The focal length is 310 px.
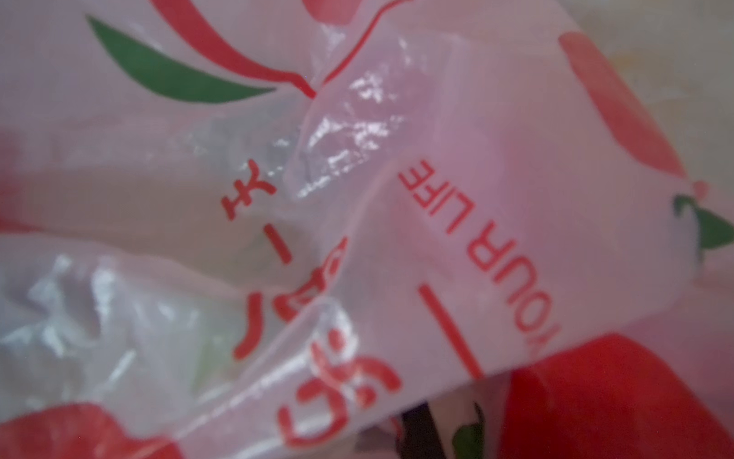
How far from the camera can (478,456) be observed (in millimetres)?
103

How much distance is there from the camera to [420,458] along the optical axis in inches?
2.50

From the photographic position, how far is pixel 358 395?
0.079 meters

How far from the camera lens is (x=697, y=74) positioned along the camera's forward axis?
10.4 cm

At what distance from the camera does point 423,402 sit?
77 mm

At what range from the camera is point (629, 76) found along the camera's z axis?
0.114 metres

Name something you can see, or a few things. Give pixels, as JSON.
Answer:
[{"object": "bag", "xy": [466, 131]}]
